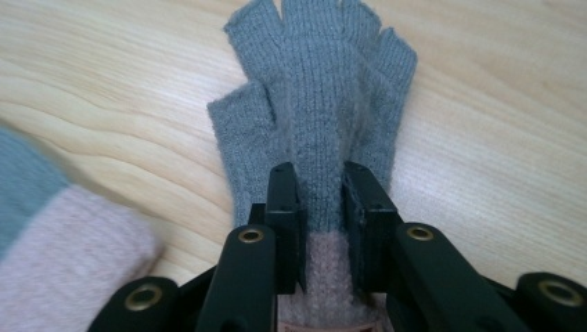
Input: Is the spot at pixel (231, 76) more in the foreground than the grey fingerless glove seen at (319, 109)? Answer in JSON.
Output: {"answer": false}
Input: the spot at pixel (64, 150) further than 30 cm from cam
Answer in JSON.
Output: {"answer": false}
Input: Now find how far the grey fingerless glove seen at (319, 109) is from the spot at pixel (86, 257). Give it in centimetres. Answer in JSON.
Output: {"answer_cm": 10.4}
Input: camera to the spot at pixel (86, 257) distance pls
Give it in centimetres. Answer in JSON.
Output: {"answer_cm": 11.5}
